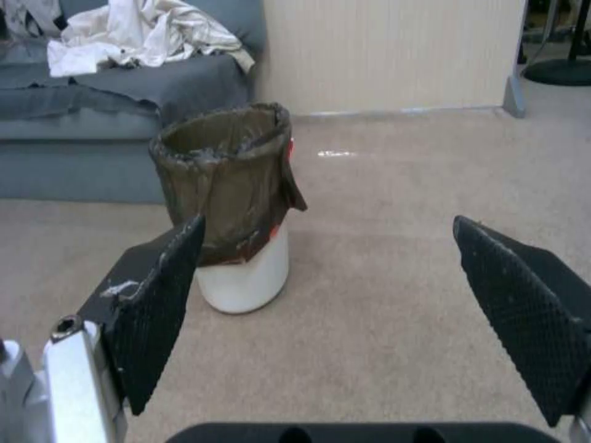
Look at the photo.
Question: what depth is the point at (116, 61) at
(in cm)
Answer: 101 centimeters

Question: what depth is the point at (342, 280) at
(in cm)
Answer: 63 centimeters

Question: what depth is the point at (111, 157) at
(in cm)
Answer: 91 centimeters

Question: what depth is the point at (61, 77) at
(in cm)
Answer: 92 centimeters

